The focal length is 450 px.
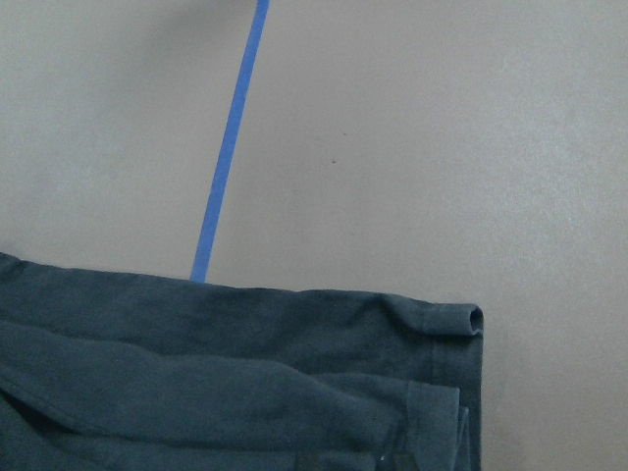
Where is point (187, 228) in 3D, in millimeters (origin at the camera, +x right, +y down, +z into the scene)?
(-80, -4, 286)

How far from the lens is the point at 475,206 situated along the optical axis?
0.834ft

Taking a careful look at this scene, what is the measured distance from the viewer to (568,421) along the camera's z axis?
8.08 inches

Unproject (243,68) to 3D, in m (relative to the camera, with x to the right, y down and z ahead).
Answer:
(-0.052, -0.121, 0.330)

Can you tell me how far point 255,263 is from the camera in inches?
10.51

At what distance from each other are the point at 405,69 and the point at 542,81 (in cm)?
8.4

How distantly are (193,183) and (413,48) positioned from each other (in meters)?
0.173

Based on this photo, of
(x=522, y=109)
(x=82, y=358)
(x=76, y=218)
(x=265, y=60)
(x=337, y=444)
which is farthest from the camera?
(x=265, y=60)

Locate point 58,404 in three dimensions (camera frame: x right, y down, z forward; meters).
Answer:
(-0.134, 0.089, 0.236)

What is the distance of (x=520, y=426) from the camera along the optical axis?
8.21 inches

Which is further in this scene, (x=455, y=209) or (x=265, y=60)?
(x=265, y=60)

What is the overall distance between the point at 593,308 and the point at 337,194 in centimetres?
14.7

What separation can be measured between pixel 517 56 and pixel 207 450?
289mm

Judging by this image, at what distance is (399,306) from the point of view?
229mm

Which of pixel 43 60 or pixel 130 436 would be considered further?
pixel 43 60

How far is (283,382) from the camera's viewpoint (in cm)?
21.5

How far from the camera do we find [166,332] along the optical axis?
25.5 cm

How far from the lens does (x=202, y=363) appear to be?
231mm

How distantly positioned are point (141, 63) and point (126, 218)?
0.443 ft

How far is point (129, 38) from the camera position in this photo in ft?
1.206

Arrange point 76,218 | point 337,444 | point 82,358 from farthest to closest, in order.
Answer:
point 76,218
point 82,358
point 337,444

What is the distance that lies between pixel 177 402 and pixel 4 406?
10.0cm

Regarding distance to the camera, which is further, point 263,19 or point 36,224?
point 263,19
